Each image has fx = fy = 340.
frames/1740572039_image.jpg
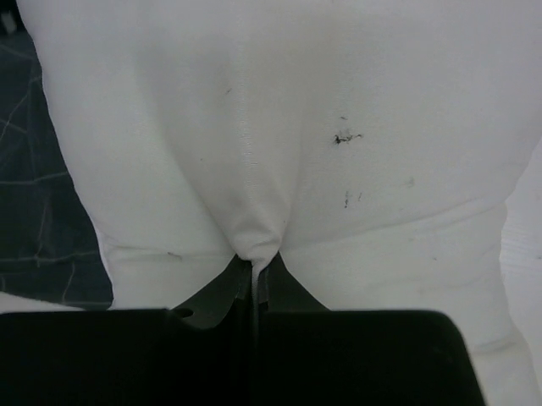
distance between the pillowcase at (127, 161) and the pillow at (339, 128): 9.7 centimetres.
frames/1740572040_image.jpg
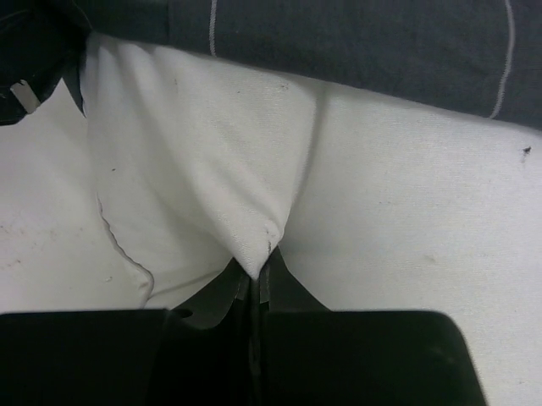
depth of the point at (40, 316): 3.4 centimetres.
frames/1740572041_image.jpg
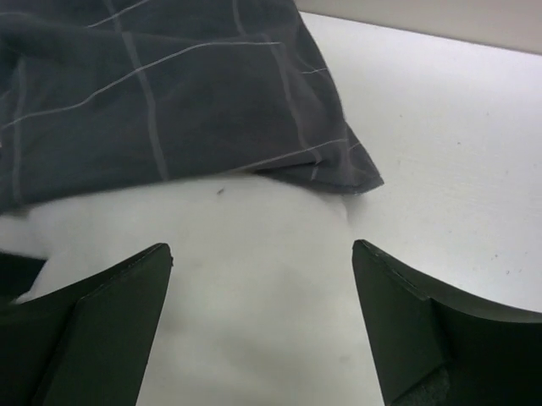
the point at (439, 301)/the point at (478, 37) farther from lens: The point at (478, 37).
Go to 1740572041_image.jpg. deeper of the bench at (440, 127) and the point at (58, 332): The bench at (440, 127).
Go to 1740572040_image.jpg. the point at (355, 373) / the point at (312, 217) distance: 15.5 centimetres.
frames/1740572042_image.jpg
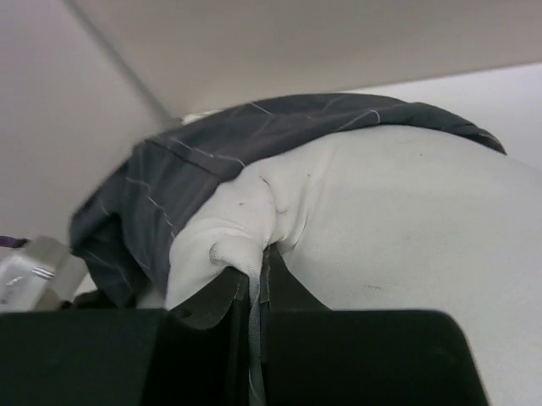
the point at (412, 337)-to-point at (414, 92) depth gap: 52.6 centimetres.
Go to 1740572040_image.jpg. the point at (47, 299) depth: 23.3 centimetres.
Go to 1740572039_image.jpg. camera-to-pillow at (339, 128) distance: 15.6 centimetres.
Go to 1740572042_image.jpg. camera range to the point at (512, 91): 47.6 centimetres.
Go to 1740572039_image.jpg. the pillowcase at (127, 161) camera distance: 14.8 centimetres.
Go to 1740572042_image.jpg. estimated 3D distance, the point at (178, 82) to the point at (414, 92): 53.5 centimetres.
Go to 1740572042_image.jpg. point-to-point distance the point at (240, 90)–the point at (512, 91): 51.3 centimetres.
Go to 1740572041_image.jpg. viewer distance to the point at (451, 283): 34.2 centimetres.
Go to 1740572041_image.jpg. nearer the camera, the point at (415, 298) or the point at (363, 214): The point at (415, 298).
